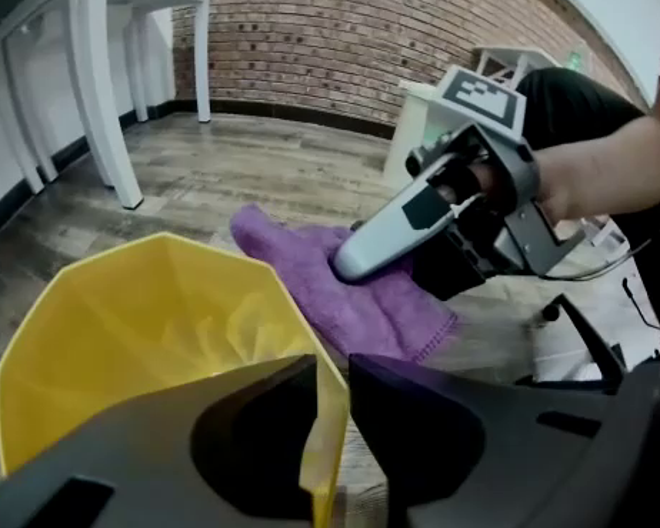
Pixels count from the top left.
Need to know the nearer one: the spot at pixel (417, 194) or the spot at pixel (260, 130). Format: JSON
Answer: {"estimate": "spot at pixel (417, 194)"}
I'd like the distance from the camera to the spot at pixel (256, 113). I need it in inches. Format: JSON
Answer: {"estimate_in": 46}
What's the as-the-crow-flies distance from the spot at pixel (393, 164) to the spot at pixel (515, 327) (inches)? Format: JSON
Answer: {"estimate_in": 29}
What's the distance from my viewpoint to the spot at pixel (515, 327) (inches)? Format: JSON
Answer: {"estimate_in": 20}
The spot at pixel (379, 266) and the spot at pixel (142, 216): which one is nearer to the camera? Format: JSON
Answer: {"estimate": "spot at pixel (379, 266)"}
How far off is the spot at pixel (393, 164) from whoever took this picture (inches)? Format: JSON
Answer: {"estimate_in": 32}
